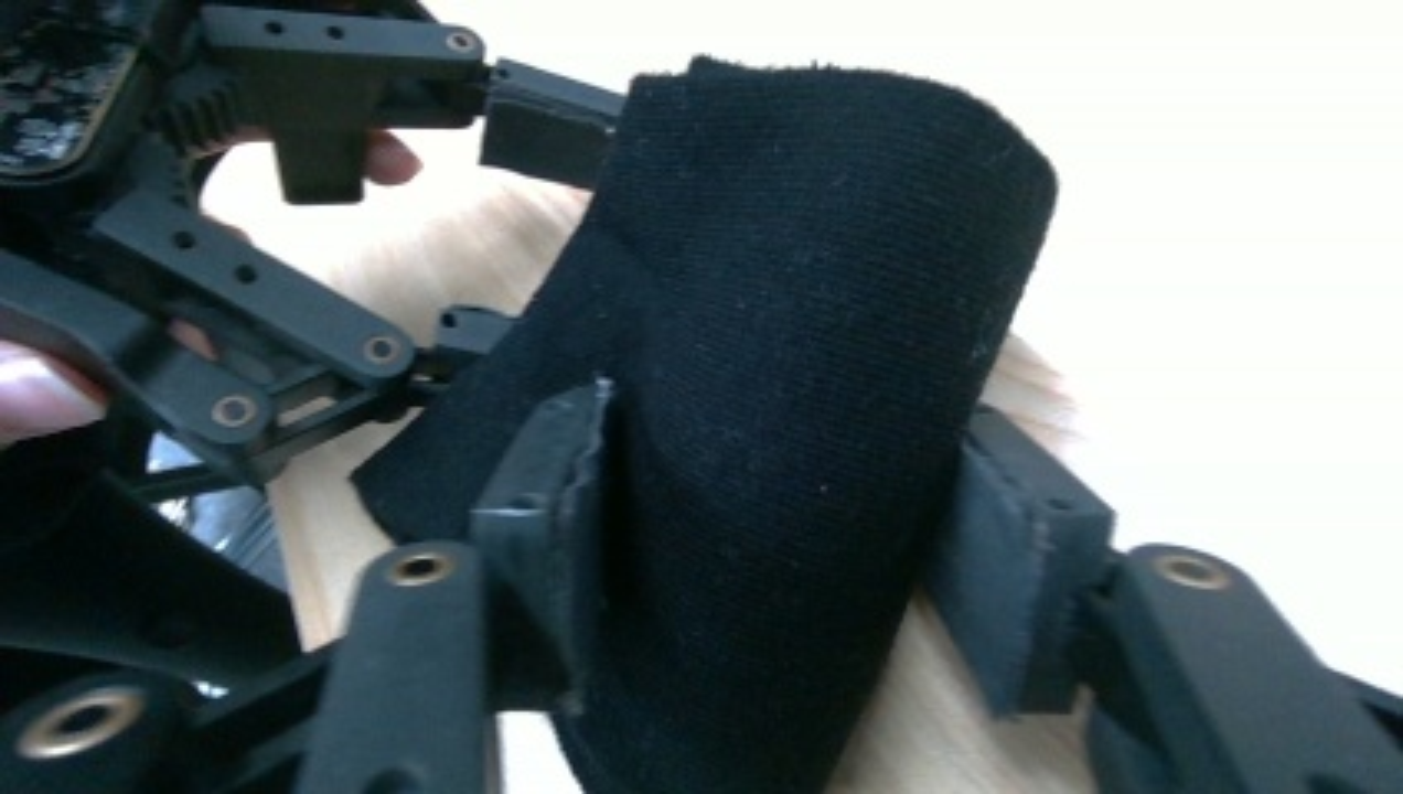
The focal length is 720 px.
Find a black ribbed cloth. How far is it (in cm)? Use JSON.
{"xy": [785, 279], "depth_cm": 7.5}
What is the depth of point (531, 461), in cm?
7.7
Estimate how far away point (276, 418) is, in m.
0.094
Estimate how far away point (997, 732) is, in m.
0.086
